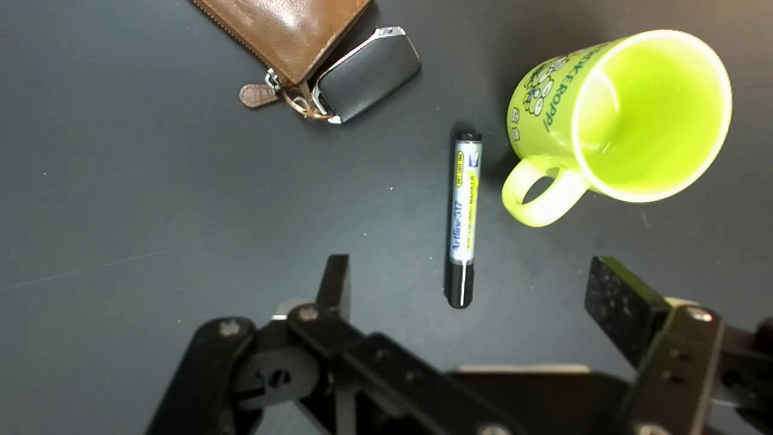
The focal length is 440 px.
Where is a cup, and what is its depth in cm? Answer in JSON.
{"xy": [621, 109], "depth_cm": 31.0}
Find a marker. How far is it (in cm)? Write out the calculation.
Position in the image: (468, 148)
Opposite edges: (457, 308), (469, 133)
Apparent size = √((469 - 457)² + (308 - 133)²) = 175 px
Real size ≈ 12.7 cm
Depth = focal length · real size / apparent size = 440 · 12.7 / 175 = 31.9 cm
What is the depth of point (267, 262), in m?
0.321
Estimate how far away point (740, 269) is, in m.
0.366
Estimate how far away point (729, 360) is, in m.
0.112
